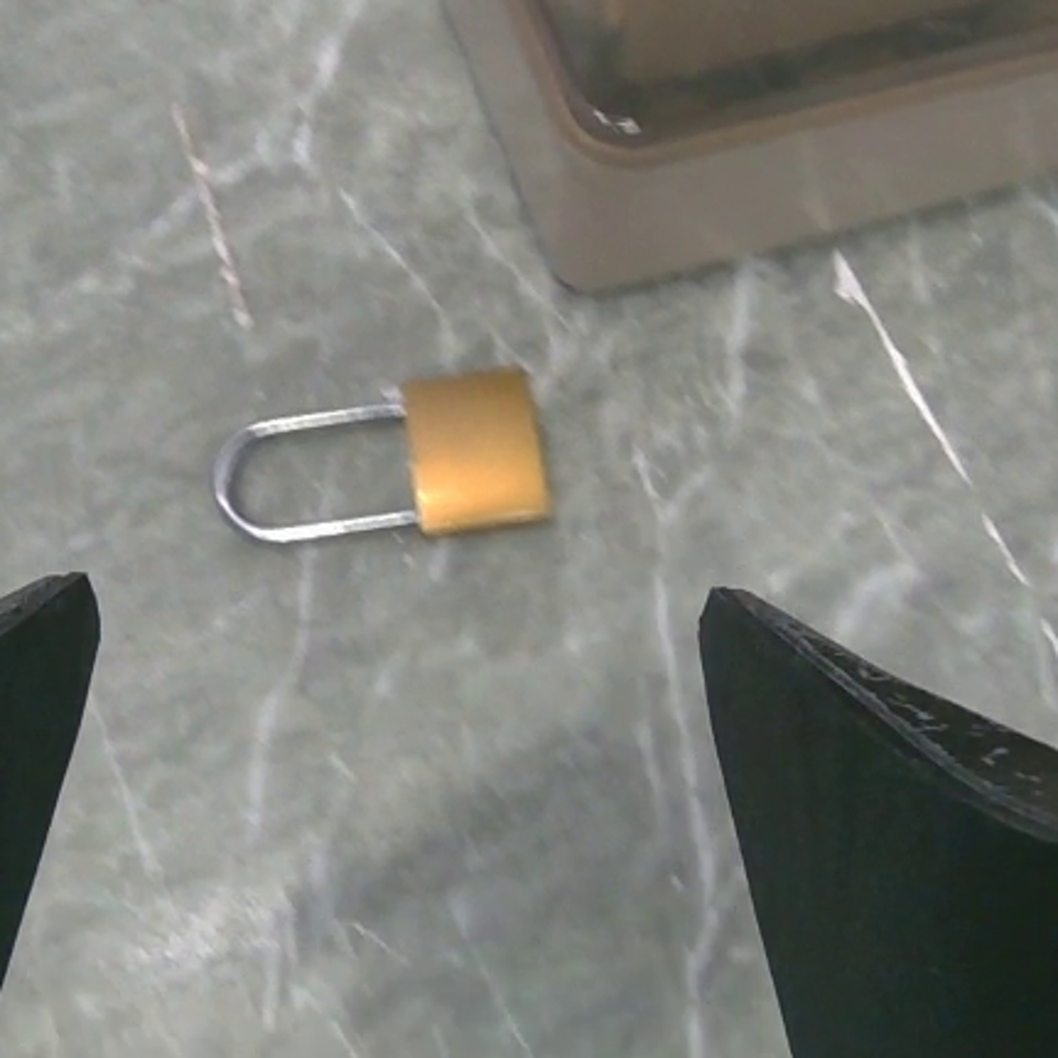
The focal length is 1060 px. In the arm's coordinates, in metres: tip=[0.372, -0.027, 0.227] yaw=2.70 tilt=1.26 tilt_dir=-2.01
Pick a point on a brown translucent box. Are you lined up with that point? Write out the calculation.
Brown translucent box: at (784, 62)
Spot straight below the gripper: (418, 768)
Offset right in the image ~ 0.099 m
Offset up in the image ~ 0.173 m
Image right, in the arm's axes = (cos(yaw), sin(yaw)) = (cos(2.70), sin(2.70)) = (-0.904, 0.427)
Image up, in the arm's axes = (-sin(yaw), cos(yaw)) = (-0.427, -0.904)
Move = offset right * image right + offset up * image up = 0.099 * (-0.904, 0.427) + 0.173 * (-0.427, -0.904) = (-0.163, -0.114) m
Target = tip + move = (0.372, -0.027) + (-0.163, -0.114) = (0.209, -0.141) m
Distance to move = sqrt((-0.163)**2 + (-0.114)**2) = 0.199 m
Lined up (within 0.02 m)? 0.199 >= 0.02, so no
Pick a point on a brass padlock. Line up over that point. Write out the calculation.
Brass padlock: at (474, 443)
Spot straight below the gripper: (418, 768)
Offset right in the image ~ 0.018 m
Offset up in the image ~ 0.108 m
Image right, in the arm's axes = (cos(yaw), sin(yaw)) = (cos(2.70), sin(2.70)) = (-0.904, 0.427)
Image up, in the arm's axes = (-sin(yaw), cos(yaw)) = (-0.427, -0.904)
Move = offset right * image right + offset up * image up = 0.018 * (-0.904, 0.427) + 0.108 * (-0.427, -0.904) = (-0.062, -0.090) m
Target = tip + move = (0.372, -0.027) + (-0.062, -0.090) = (0.310, -0.117) m
Distance to move = sqrt((-0.062)**2 + (-0.090)**2) = 0.109 m
Lined up before moving (within 0.02 m)? 0.109 >= 0.02, so no
